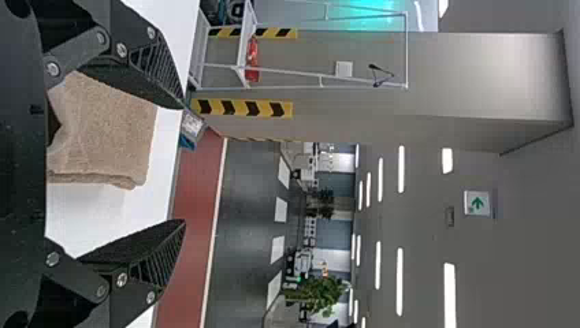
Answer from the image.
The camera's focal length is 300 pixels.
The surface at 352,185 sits 13.21 meters from the camera.
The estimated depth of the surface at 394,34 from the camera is 2.21 meters.
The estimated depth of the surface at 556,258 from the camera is 2.02 meters.
